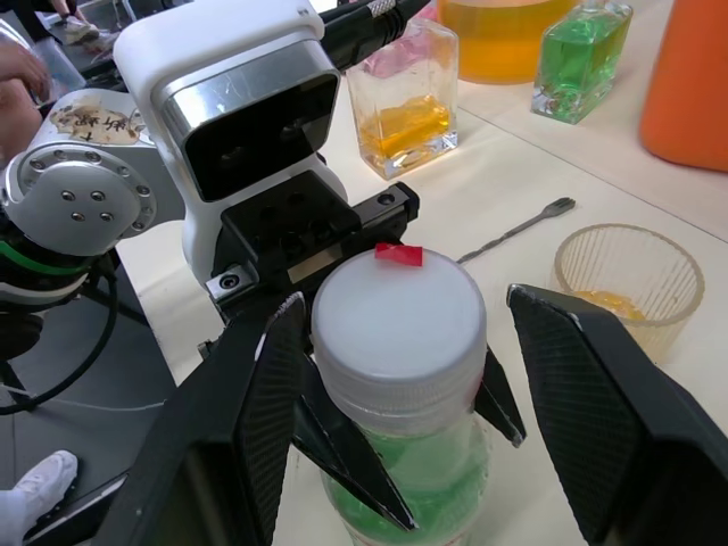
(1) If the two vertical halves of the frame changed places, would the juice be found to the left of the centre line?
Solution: yes
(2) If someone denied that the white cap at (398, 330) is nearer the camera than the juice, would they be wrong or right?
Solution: wrong
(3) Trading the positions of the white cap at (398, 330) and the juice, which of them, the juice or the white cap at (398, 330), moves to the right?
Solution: the white cap
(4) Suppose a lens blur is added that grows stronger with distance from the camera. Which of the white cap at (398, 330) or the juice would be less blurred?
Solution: the white cap
